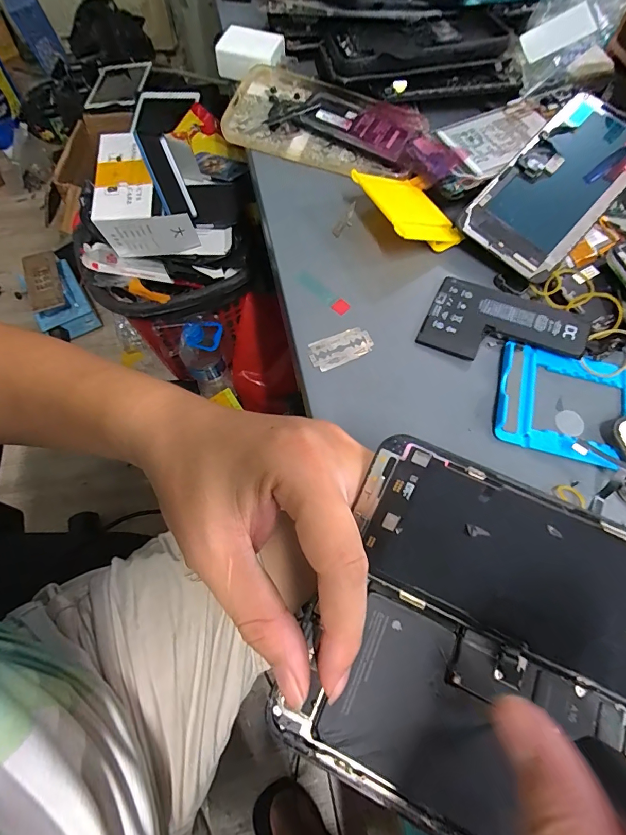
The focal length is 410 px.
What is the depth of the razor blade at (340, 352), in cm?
26.2
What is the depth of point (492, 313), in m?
0.261
